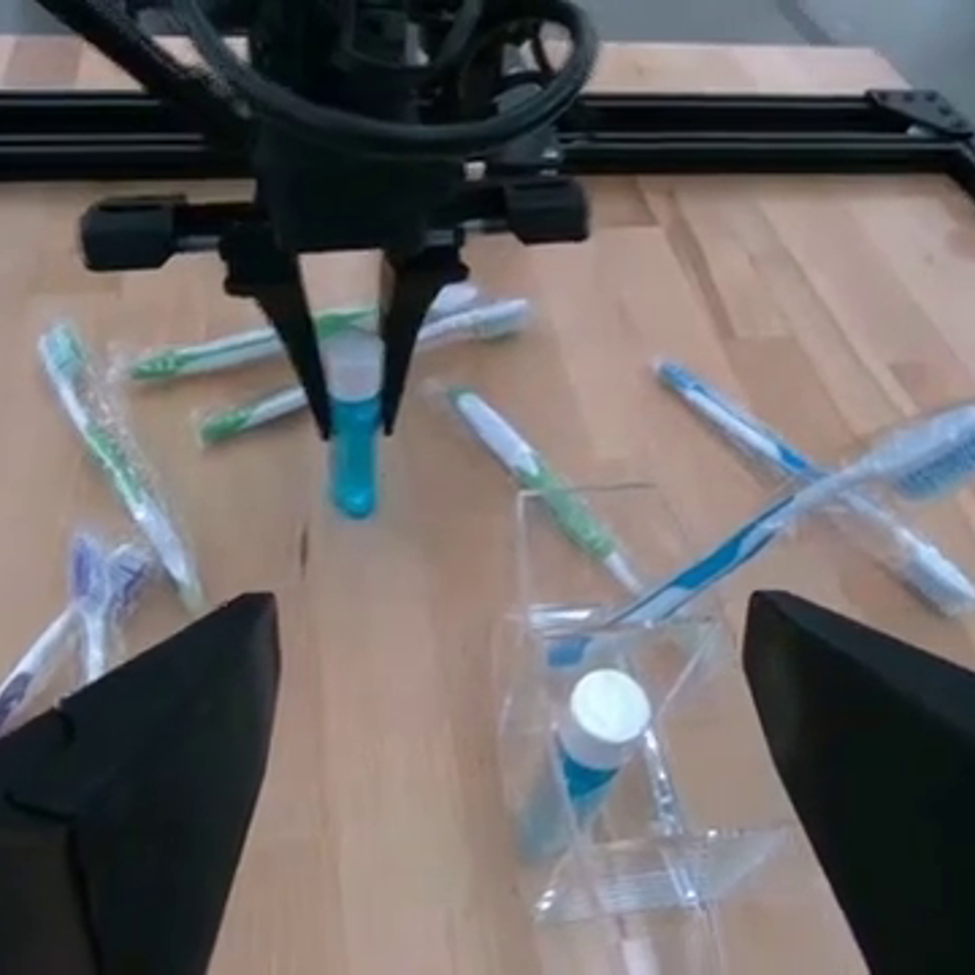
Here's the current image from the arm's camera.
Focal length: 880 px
Moving the small blue bottle @ column 610, row 713 toward the small teal bottle @ column 350, row 348: is that a move to the left or to the right in this view?
Answer: Left.
Should the gripper move down or up in the image if it needs to back off from the small blue bottle @ column 610, row 713?
Answer: Up.
Does a forward move of 8 cm leave the gripper's fingertips short of the small blue bottle @ column 610, row 713?
Answer: Yes.
In this photo, which way must the small blue bottle @ column 610, row 713 travel vertically to reach the small teal bottle @ column 350, row 348: up or down?
Answer: Up.
